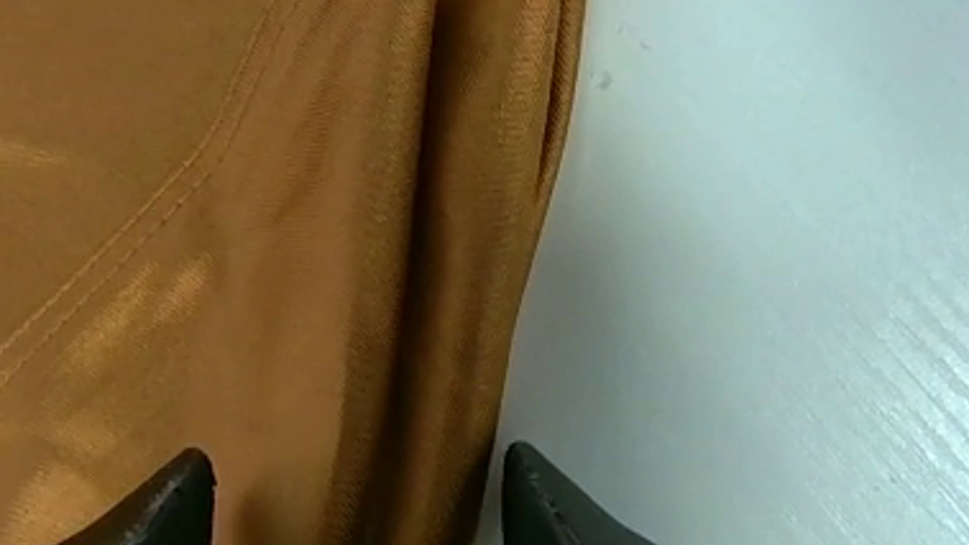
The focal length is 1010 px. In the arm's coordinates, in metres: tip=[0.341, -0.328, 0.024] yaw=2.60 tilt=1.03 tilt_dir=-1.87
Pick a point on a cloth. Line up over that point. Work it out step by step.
Cloth: at (19, 134)
Spot straight below the gripper: (348, 467)
Error right in the picture ≈ -0.065 m
Error up in the picture ≈ 0.060 m
Picture right, in the arm's axes = (cos(yaw), sin(yaw)) = (cos(2.60), sin(2.60)) = (-0.857, 0.516)
Picture up, in the arm's axes = (-sin(yaw), cos(yaw)) = (-0.516, -0.857)
Move = error right × picture right + error up × picture up = -0.065 × (-0.857, 0.516) + 0.060 × (-0.516, -0.857) = (0.025, -0.085) m
Target = tip + move = (0.341, -0.328) + (0.025, -0.085) = (0.366, -0.413) m
Distance to move = √(0.025² + (-0.085)²) = 0.089 m
Lined up to begin with (within 0.02 m)? 0.089 ≥ 0.02, so no
